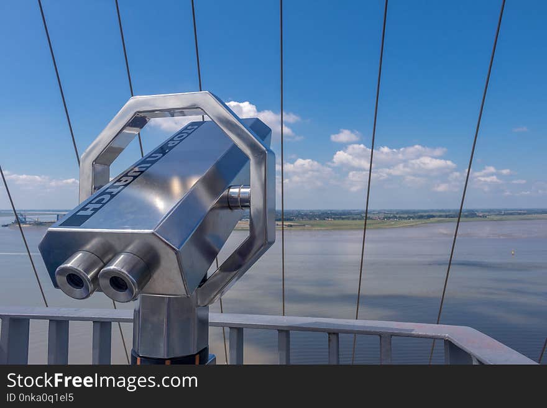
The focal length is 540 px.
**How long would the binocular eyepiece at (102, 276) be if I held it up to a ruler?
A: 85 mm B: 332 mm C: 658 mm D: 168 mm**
D

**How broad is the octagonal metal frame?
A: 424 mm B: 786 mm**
A

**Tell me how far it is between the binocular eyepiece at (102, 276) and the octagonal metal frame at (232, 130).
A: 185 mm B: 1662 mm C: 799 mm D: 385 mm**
D

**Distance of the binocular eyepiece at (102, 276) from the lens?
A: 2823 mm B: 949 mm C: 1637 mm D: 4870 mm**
B

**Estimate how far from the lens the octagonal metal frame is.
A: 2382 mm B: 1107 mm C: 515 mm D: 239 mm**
B

